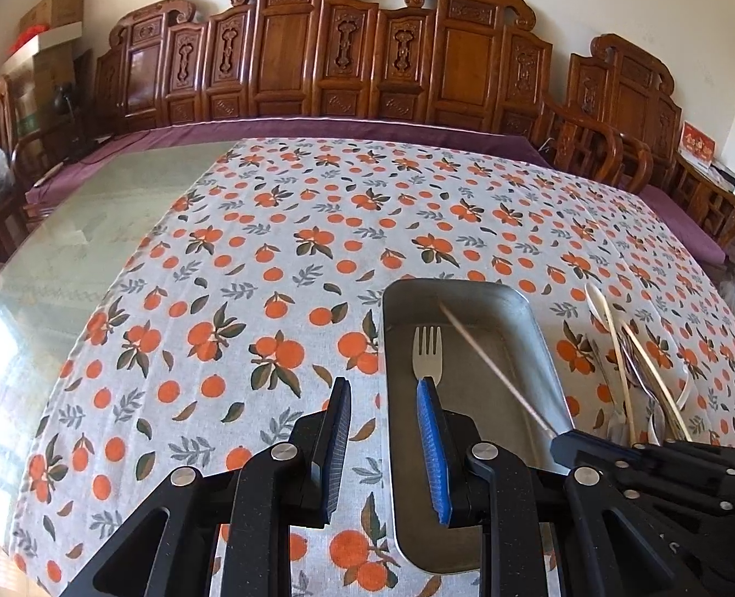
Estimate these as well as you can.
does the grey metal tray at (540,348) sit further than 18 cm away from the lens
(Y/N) Y
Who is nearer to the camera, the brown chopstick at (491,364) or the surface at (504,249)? Of the surface at (504,249) and the brown chopstick at (491,364), the one nearer the lens is the brown chopstick at (491,364).
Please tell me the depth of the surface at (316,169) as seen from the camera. Along the camera's viewing axis, the surface at (316,169) is 53.0 cm out.
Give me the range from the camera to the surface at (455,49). The camera's distance to the surface at (455,49) comes out to 99.8 cm.
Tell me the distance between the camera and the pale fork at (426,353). The depth of the pale fork at (426,353) is 26.5 cm.
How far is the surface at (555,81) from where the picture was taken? Relative to the camera, the surface at (555,81) sits at a depth of 103.8 cm.
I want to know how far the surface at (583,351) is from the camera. The range from the camera to the surface at (583,351) is 28.7 cm.
